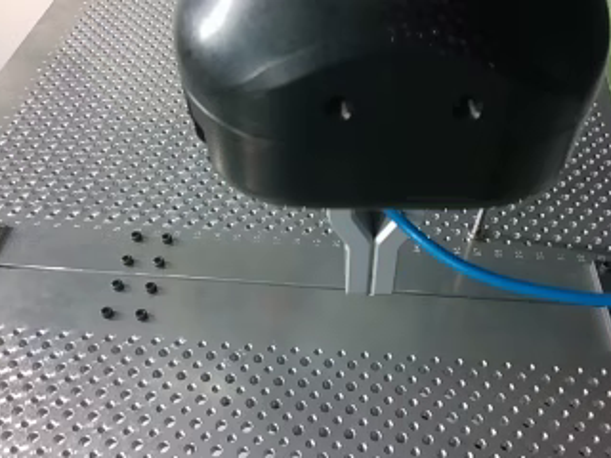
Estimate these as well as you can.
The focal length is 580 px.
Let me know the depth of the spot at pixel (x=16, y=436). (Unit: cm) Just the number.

45

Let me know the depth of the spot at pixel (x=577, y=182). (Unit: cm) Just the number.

63

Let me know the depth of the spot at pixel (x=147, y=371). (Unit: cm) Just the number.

48

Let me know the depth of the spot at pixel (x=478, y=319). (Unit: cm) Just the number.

51

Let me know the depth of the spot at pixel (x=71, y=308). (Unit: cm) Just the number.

53

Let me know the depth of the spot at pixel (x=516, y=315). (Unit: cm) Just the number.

51

